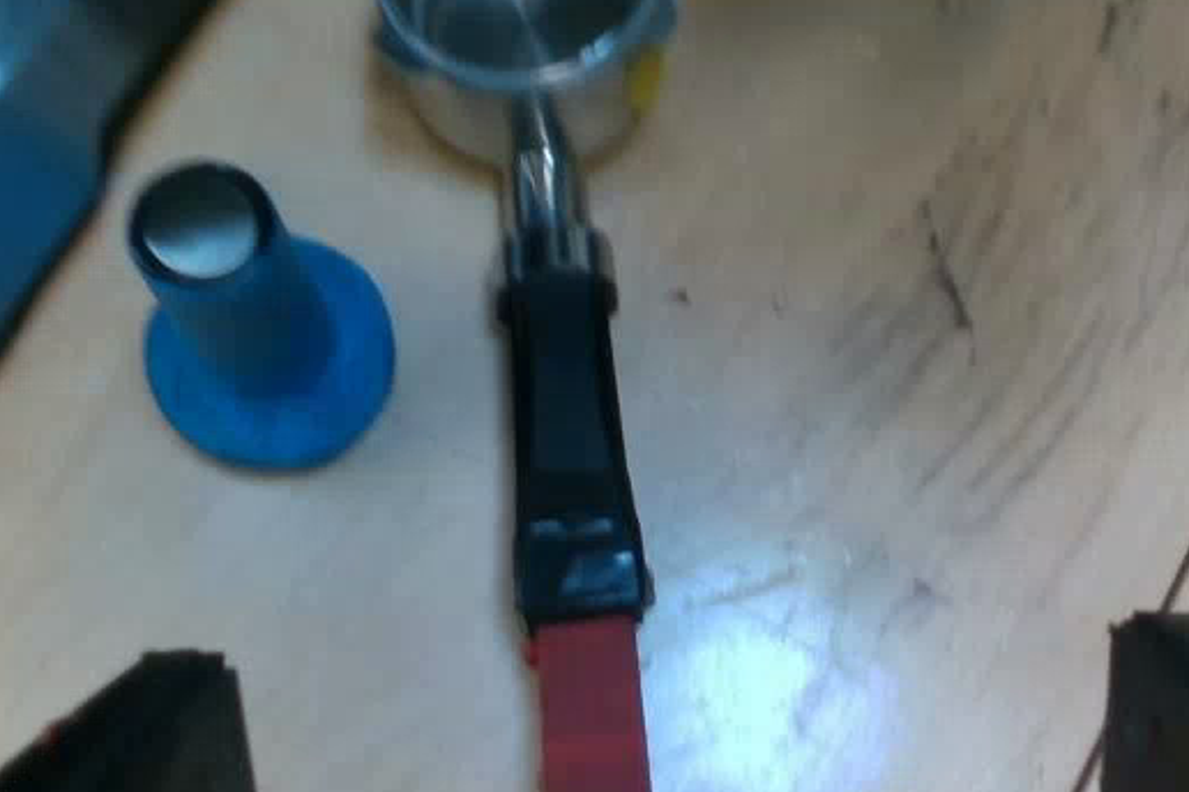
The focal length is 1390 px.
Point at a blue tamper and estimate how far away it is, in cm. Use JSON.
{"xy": [254, 325], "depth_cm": 25.0}
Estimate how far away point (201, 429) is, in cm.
28.5
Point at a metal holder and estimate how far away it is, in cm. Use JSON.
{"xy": [570, 394], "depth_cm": 27.8}
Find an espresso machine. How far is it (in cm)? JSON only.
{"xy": [1, 95], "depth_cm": 26.1}
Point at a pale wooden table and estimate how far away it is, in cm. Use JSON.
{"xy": [991, 302], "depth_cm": 31.6}
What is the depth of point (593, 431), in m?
0.277
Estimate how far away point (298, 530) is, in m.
0.292
